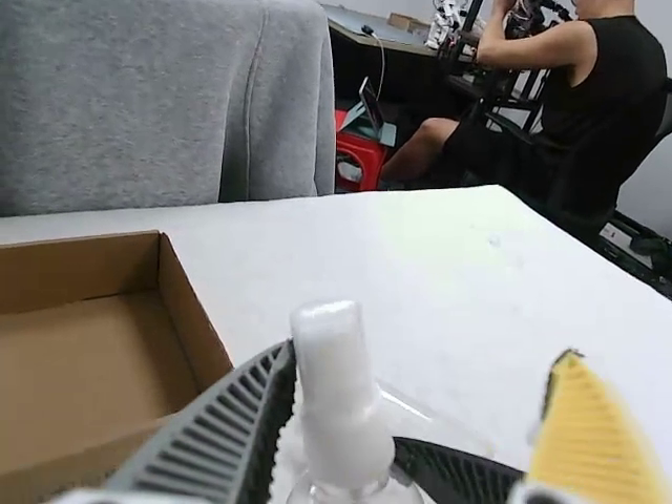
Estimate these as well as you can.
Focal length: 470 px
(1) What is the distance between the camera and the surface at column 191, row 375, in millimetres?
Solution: Roughly 296 mm from the viewpoint.
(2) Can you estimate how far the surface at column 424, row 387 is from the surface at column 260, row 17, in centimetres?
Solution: Somewhere around 34.7 cm.
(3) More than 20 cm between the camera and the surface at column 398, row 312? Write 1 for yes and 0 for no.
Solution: 1
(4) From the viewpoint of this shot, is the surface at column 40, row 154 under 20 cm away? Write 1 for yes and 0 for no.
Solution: 0
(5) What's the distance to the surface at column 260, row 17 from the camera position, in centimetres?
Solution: The surface at column 260, row 17 sits about 42.9 cm away.
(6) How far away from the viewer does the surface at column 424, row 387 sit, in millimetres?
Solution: Depth: 338 mm.
